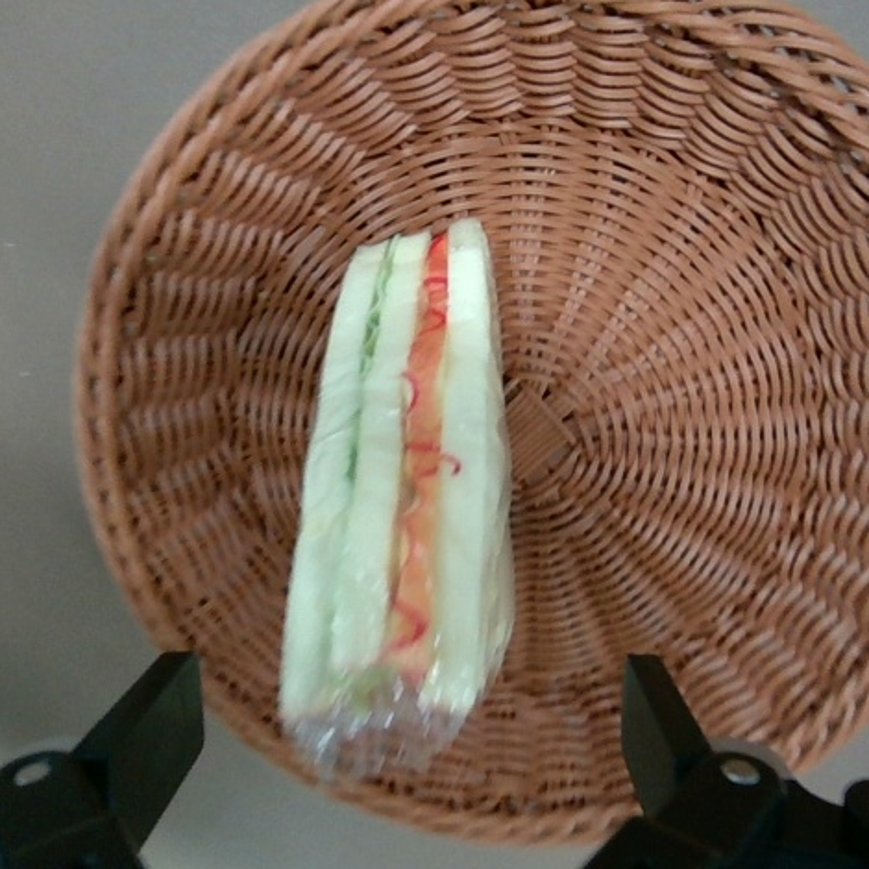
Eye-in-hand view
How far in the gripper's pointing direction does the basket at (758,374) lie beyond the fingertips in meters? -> 0.098 meters
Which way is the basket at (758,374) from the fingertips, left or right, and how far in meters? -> right 0.114 meters
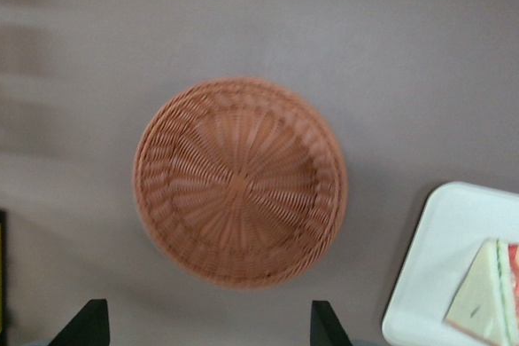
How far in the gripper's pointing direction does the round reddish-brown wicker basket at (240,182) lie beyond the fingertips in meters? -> 0.343 meters
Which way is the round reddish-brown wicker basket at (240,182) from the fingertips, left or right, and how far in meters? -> right 0.018 meters
